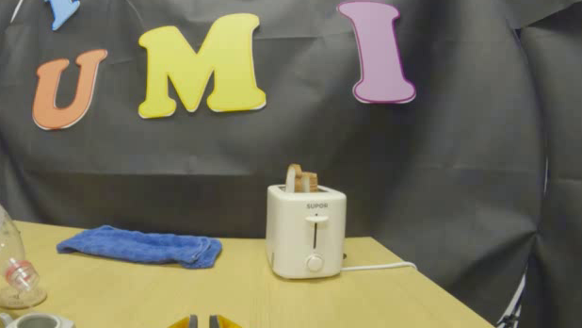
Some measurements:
Range to point (x=43, y=13), in m? Leave out the unit.
0.813

Range to point (x=324, y=76), in m? Leave out the unit.
0.678

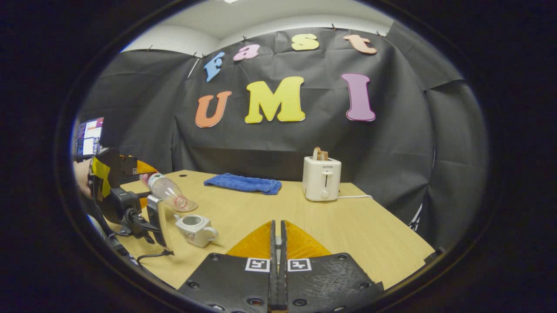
Range to point (x=190, y=208), in m? Leave out the unit.
0.346

Range to point (x=223, y=108), in m? Leave out the unit.
0.841

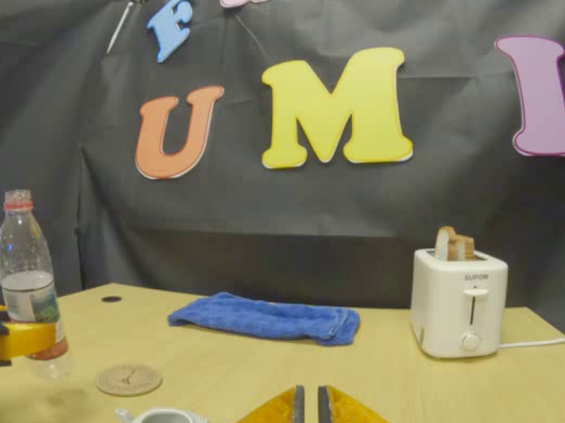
Range to point (x=455, y=281), in m? Leave out the unit.
0.417

Range to point (x=218, y=249), in m? Leave out the unit.
0.874

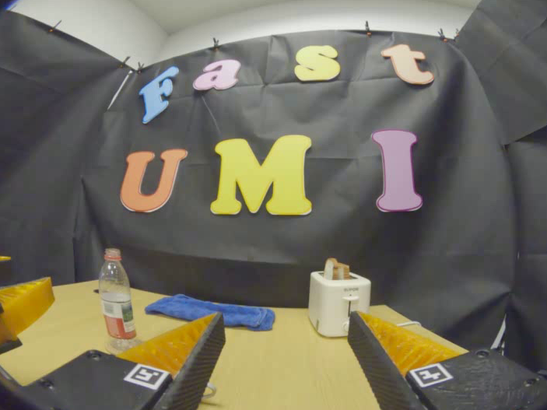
Range to point (x=237, y=123), in m? Leave out the unit.
0.930

Range to point (x=159, y=113), in m? Leave out the unit.
1.069

